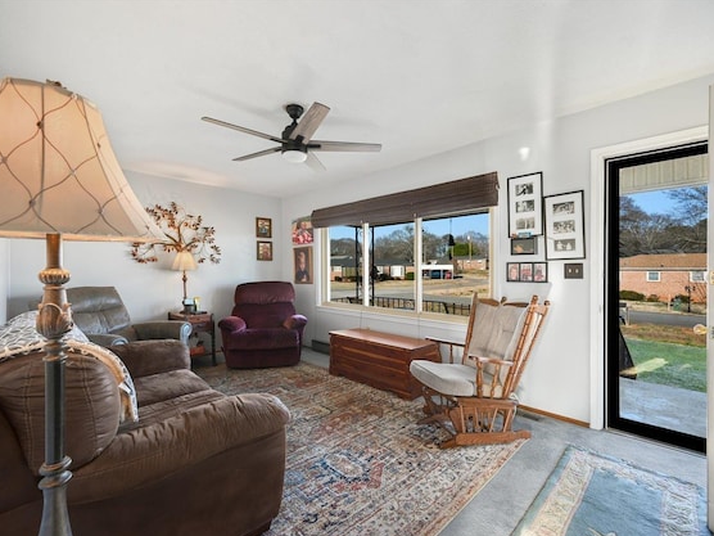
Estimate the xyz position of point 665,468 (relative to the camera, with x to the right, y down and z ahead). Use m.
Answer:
(1.92, 1.25, 2.14)

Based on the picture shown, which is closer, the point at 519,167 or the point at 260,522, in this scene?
the point at 260,522

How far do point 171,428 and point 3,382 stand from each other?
20.7 inches

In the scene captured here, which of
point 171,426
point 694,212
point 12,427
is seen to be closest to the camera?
point 12,427

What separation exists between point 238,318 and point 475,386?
3.13 metres

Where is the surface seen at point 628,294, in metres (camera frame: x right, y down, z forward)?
(2.11, 0.21, 2.68)

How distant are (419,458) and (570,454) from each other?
1.02 meters

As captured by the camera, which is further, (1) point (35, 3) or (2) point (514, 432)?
(2) point (514, 432)

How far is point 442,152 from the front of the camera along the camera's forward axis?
3635 millimetres

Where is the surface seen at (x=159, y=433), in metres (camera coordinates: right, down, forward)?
(-0.74, 0.62, 1.24)

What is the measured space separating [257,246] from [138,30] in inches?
150

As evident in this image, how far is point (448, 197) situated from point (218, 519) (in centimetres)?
320

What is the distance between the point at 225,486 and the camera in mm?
1371

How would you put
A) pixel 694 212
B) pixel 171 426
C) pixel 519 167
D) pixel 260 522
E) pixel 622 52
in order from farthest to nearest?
pixel 519 167, pixel 694 212, pixel 622 52, pixel 260 522, pixel 171 426

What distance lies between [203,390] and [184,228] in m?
3.05

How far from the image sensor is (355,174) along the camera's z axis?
14.5ft

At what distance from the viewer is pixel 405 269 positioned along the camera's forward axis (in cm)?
429

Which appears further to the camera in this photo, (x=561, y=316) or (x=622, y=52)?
(x=561, y=316)

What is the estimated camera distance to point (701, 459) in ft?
7.34

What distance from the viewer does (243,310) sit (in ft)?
15.4

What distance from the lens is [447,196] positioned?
3567mm

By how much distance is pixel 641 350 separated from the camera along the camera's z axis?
2689mm

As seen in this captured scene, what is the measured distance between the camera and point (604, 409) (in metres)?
2.64
